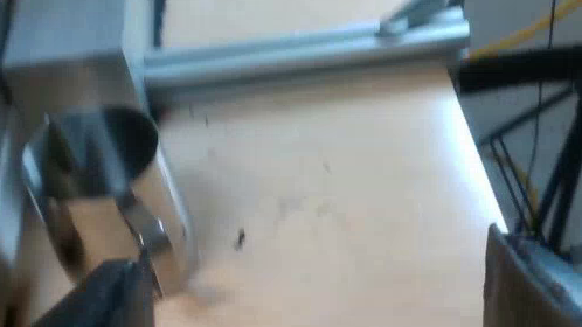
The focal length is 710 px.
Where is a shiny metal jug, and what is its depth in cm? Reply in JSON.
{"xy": [103, 206], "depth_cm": 35.4}
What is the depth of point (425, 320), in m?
0.394
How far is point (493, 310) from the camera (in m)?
0.114
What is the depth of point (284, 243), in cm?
43.9
